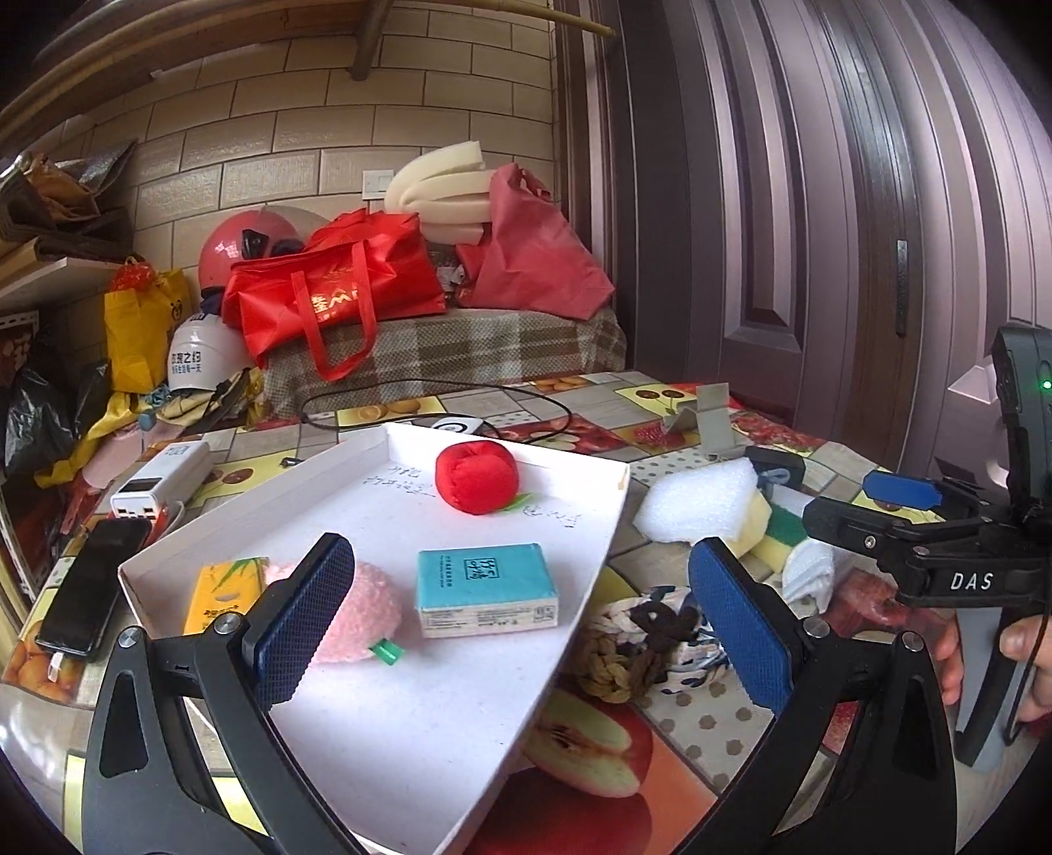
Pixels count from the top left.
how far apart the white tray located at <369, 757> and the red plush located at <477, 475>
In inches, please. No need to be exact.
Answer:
8 in
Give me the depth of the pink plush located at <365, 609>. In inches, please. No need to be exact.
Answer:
7 in
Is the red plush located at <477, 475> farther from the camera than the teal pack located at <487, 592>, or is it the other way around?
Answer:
the red plush
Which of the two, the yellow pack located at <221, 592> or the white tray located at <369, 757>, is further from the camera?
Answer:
the yellow pack
